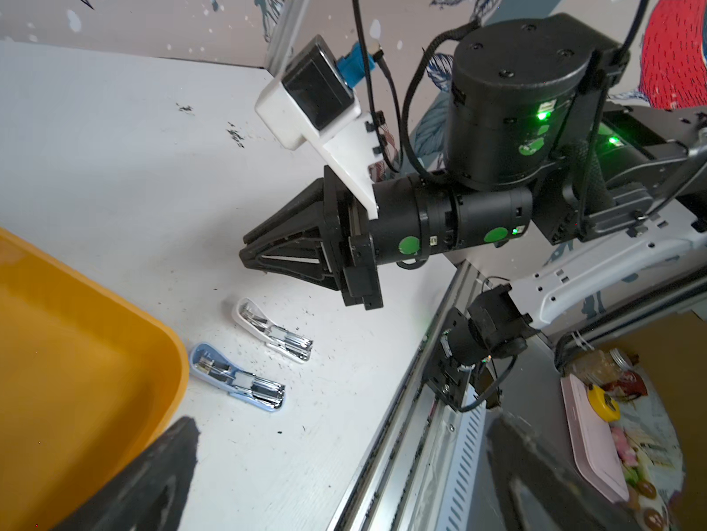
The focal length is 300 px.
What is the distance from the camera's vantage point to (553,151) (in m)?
0.17

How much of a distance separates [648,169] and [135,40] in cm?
76.7

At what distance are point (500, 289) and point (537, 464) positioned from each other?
15.92 inches

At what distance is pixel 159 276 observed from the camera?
1.080ft

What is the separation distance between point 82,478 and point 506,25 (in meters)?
0.39

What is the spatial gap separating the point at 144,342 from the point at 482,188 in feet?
0.95

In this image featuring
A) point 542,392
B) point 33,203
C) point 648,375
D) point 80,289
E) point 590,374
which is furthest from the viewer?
point 648,375

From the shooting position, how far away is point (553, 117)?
0.456ft

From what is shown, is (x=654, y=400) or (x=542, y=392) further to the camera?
(x=654, y=400)

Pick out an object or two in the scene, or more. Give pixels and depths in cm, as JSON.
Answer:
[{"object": "blue stapler", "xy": [236, 381], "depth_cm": 29.9}, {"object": "white stapler", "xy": [274, 330], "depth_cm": 35.5}]

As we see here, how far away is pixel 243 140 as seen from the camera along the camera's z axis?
0.56 metres

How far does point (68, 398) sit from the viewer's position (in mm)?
235

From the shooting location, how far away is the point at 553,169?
18.2 centimetres

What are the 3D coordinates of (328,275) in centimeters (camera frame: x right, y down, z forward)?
(-1.9, 0.6, 21.8)

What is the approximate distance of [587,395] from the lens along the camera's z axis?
0.64 meters

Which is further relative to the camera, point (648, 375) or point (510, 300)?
point (648, 375)

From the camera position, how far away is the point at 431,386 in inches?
18.22

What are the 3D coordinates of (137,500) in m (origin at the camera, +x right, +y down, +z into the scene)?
(-0.050, 0.050, 0.067)
